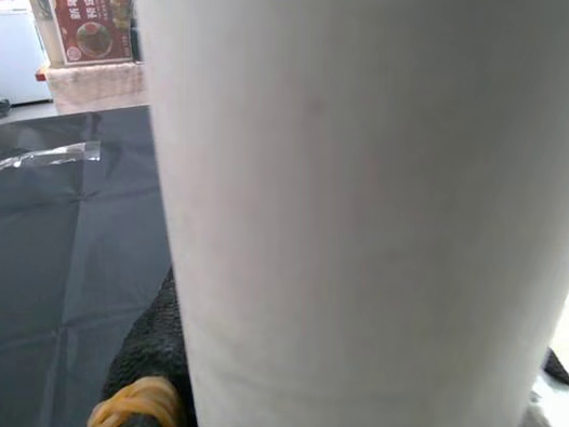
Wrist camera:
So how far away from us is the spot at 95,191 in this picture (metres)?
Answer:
0.506 m
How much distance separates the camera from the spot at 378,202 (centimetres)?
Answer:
4.2 cm
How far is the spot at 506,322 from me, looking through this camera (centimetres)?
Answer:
5.1 cm
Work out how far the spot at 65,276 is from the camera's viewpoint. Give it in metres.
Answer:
0.375 m
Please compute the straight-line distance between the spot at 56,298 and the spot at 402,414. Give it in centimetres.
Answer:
36.0 cm
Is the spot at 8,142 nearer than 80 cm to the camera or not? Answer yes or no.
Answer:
yes
